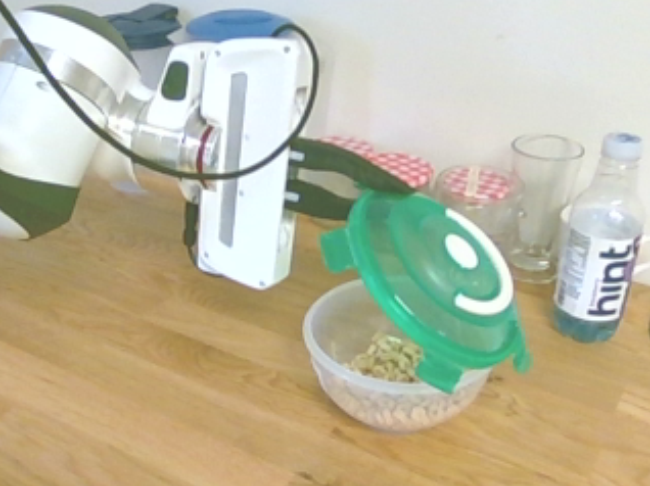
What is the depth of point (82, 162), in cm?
60.4
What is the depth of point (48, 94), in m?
0.576
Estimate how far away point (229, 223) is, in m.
0.662
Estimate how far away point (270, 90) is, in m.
0.609
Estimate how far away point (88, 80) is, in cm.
59.3
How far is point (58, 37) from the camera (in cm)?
58.3
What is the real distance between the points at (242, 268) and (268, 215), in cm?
5.5
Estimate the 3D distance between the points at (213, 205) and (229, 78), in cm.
10.4
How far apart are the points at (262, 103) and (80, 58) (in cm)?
13.7
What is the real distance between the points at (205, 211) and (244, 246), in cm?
4.4
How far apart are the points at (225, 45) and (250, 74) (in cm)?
2.8
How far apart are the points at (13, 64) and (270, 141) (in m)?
0.195
